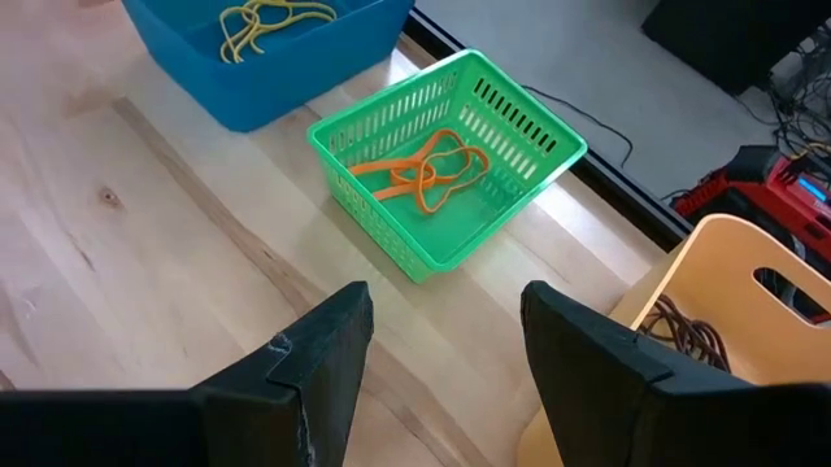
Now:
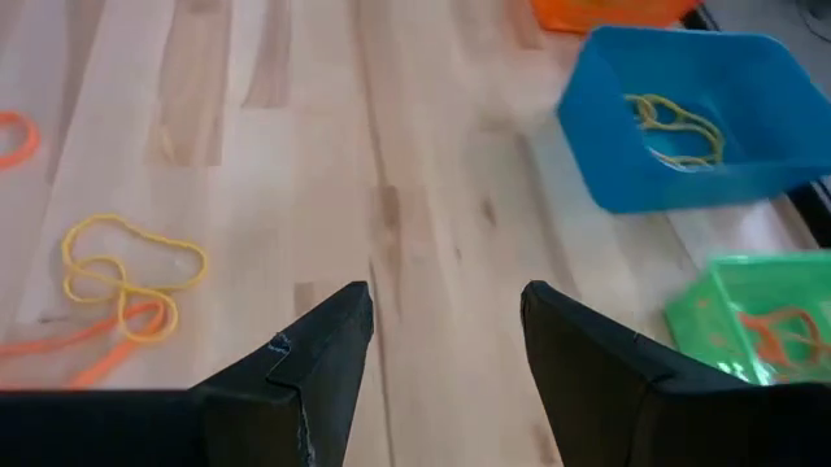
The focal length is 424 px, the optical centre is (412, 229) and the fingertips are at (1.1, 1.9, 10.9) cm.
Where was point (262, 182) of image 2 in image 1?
out of view
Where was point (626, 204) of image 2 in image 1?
[258, 116]
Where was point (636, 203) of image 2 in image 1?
[266, 109]
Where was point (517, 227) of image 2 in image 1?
[152, 199]
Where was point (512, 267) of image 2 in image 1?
[166, 246]
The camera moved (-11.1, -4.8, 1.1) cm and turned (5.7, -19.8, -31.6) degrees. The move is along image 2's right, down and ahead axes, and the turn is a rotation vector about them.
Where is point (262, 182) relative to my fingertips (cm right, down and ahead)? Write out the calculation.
Same point in image 1: out of view, so can't triangulate
Estimated depth ≈ 26.2 cm
Right of the camera = (x - centre x) · depth / focal length = (262 - 412) · 26.2 / 424 = -9.3 cm
Down from the camera = (y - centre y) · depth / focal length = (182 - 229) · 26.2 / 424 = -2.9 cm
Offset = (right, down, depth) - fingertips = (-9.3, -2.9, 26.2) - (1.1, 1.9, 10.9) = (-10.4, -4.8, 15.3) cm
Between the fingers? no
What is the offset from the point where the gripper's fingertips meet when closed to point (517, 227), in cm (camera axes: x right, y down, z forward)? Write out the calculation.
Same point in image 1: (152, 199)
Lens distortion: small
Corrected for the turn = (152, 199) rotated by (-5.7, 19.8, 31.6) degrees = (355, 163)
Disparity in x = 355 - 517 = -162 px
Pixels from centre = 355 - 412 = -57 px
Depth = (focal length · move right - pixels from centre · move ahead) / disparity = (424 · (-11.1) - (-57) · 1.1) / (-162) = (-4706.4 - (-62.7)) / (-162) = -4643.7 / (-162) = 28.7 cm
Right of the camera = (x - centre x) · depth / focal length = (517 - 412) · 28.7 / 424 = 7.1 cm
Down from the camera = (y - centre y) · depth / focal length = (227 - 229) · 28.7 / 424 = -0.1 cm
Offset = (right, down, depth) - fingertips = (7.1, -0.1, 28.7) - (1.1, 1.9, 10.9) = (6.0, -2.0, 17.8) cm
Between the fingers? no
